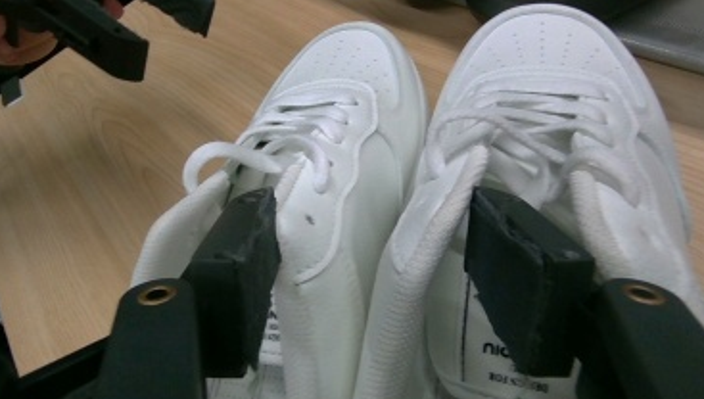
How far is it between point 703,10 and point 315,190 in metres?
0.270

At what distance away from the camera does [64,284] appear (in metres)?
0.258

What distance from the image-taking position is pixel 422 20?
0.314 meters

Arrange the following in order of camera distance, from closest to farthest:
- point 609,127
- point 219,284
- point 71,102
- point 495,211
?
point 219,284
point 495,211
point 609,127
point 71,102

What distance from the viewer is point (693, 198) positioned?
19.3 cm

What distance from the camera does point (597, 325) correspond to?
0.225 ft

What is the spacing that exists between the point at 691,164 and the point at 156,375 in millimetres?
243

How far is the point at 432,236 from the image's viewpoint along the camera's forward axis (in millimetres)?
92

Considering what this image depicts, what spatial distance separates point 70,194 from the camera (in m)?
0.305

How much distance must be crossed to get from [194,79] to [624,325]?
1.163 ft

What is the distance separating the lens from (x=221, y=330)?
70 mm

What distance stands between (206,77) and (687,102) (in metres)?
0.325

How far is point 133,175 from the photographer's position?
29.9cm

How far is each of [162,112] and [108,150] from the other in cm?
5.2

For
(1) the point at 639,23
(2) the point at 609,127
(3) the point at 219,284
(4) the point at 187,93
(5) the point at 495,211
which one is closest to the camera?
(3) the point at 219,284

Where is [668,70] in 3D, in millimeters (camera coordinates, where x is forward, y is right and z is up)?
(236, 176, 72)

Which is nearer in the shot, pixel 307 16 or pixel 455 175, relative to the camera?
pixel 455 175

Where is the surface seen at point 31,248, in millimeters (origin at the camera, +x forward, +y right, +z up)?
(284, -226, -35)

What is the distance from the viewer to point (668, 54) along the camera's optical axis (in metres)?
0.234

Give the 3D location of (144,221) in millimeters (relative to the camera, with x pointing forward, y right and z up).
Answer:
(271, -138, -15)

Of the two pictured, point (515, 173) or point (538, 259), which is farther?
point (515, 173)

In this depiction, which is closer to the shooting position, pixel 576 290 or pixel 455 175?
pixel 576 290

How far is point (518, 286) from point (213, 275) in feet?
0.179
